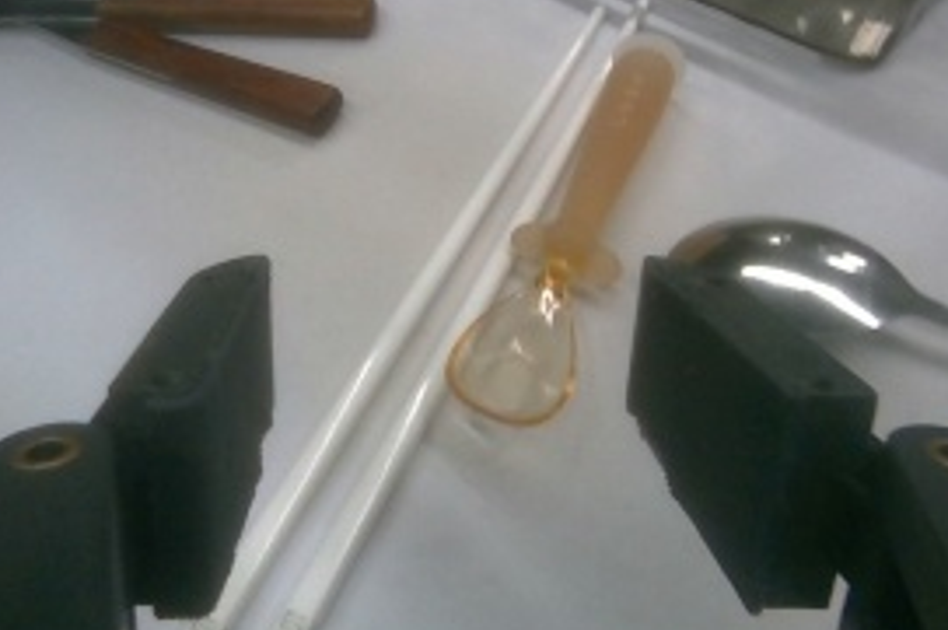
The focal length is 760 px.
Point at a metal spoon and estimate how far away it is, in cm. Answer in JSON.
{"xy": [809, 267], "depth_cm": 17.9}
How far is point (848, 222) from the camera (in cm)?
19.4
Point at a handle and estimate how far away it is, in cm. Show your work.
Position in the image: (208, 12)
Opposite edges: (99, 14), (372, 14)
Apparent span = 372 - 99 = 273 px
Real span: about 9.6 cm
Distance from the camera = focal length * real span / apparent span = 760 * 9.6 / 273 = 26.7 cm
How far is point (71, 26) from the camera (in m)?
0.266
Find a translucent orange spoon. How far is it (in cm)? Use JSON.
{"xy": [512, 365], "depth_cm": 17.3}
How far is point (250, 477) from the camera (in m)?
0.085
